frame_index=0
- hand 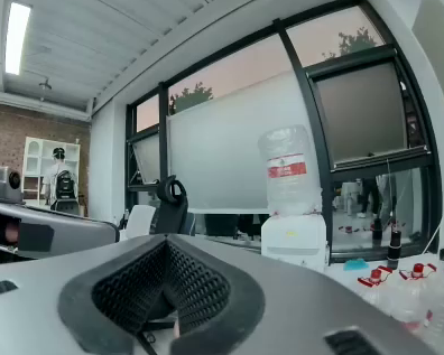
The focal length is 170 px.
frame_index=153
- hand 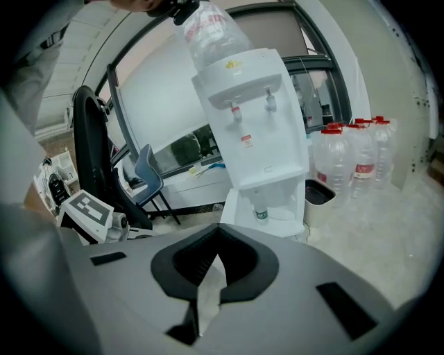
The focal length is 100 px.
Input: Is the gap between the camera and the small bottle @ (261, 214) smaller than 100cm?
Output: Yes
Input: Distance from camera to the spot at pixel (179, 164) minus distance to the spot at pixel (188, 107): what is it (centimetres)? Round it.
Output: It's 57cm farther away.
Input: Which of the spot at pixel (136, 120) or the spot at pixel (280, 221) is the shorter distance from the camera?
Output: The spot at pixel (280, 221), it seems.
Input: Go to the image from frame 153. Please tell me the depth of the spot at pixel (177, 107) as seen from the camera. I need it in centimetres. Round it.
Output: 96cm from the camera.
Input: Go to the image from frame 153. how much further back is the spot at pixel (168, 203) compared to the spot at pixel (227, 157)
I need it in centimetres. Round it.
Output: Around 66cm, I think.
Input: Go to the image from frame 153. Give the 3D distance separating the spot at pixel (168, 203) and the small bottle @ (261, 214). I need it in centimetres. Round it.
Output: Looks like 94cm.
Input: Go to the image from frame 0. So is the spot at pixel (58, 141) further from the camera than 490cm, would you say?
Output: No
